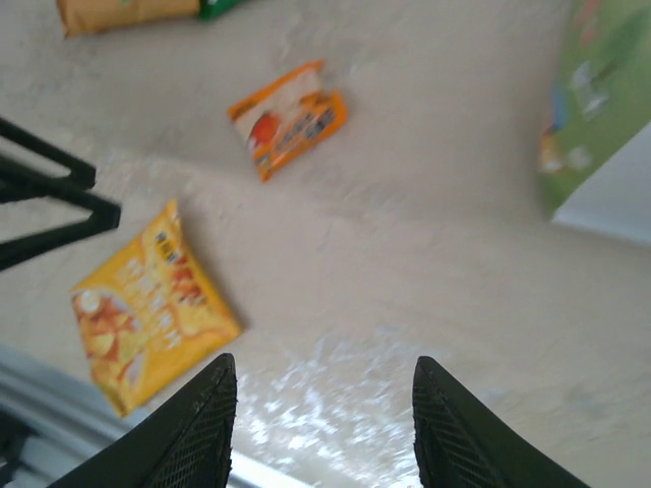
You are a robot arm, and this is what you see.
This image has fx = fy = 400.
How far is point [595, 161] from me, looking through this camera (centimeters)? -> Point [595, 161] sits about 20.3 cm away.
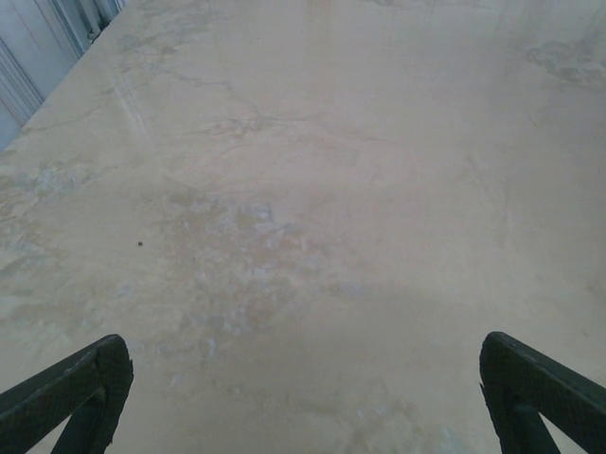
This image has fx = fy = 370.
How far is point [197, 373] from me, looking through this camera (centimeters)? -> Point [197, 373] sits about 18.4 cm away.
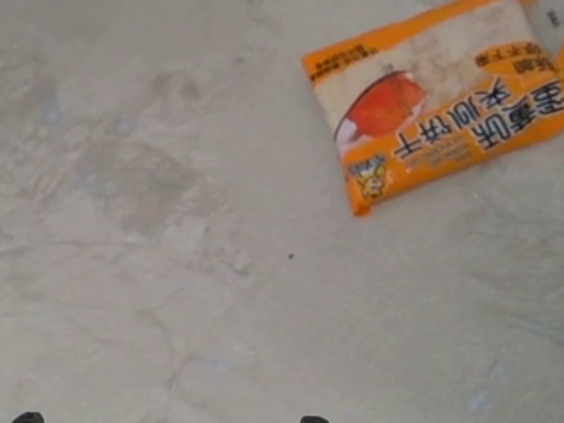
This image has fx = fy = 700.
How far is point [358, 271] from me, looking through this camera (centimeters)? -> Point [358, 271] sits about 28.0 cm away.
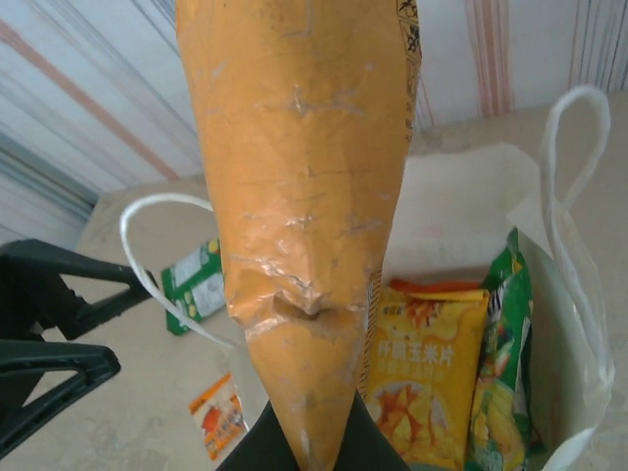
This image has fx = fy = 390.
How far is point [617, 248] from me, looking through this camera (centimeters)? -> Point [617, 248] sits about 39.6 cm away.
